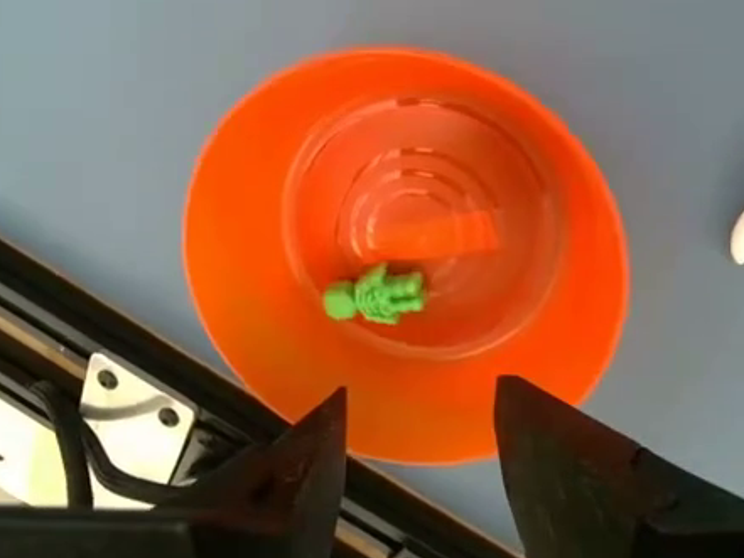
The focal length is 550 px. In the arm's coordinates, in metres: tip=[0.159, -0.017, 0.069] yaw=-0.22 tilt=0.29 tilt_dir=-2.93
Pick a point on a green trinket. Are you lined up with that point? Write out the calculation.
Green trinket: pixel (375, 299)
Spot straight below the gripper: (454, 259)
Offset right in the image ≈ -0.024 m
Offset up in the image ≈ -0.013 m
Image right, in the arm's axes = (cos(yaw), sin(yaw)) = (cos(-0.22), sin(-0.22)) = (0.976, -0.218)
Image up, in the arm's axes = (-sin(yaw), cos(yaw)) = (0.218, 0.976)
Move = offset right × image right + offset up × image up = -0.024 × (0.976, -0.218) + (-0.013) × (0.218, 0.976) = (-0.026, -0.007) m
New position = tip + move = (0.159, -0.017) + (-0.026, -0.007) = (0.133, -0.024) m
Length of the move = √((-0.026)² + (-0.007)²) = 0.027 m
Lined up (within 0.02 m)? 0.027 ≥ 0.02, so no
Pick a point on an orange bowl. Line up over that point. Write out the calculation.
Orange bowl: pixel (235, 338)
Spot straight below the gripper: (454, 259)
Offset right in the image ≈ -0.063 m
Offset up in the image ≈ -0.019 m
Image right, in the arm's axes = (cos(yaw), sin(yaw)) = (cos(-0.22), sin(-0.22)) = (0.976, -0.218)
Image up, in the arm's axes = (-sin(yaw), cos(yaw)) = (0.218, 0.976)
Move = offset right × image right + offset up × image up = -0.063 × (0.976, -0.218) + (-0.019) × (0.218, 0.976) = (-0.066, -0.005) m
New position = tip + move = (0.159, -0.017) + (-0.066, -0.005) = (0.093, -0.022) m
Length of the move = √((-0.066)² + (-0.005)²) = 0.066 m
Lined up already (within 0.02 m)? 0.066 ≥ 0.02, so no
